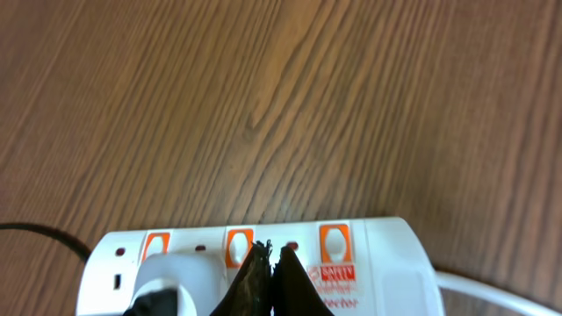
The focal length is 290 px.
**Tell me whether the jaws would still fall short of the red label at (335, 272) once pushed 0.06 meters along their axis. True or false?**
False.

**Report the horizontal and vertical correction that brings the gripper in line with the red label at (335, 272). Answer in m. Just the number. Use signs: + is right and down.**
+0.03, +0.05

